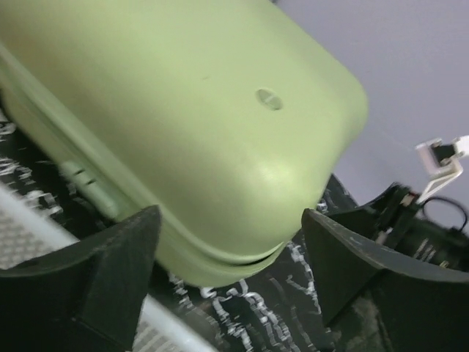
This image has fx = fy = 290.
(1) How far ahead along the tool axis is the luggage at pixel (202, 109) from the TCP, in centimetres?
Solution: 11.8
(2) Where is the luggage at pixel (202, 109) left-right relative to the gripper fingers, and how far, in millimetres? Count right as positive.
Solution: -27
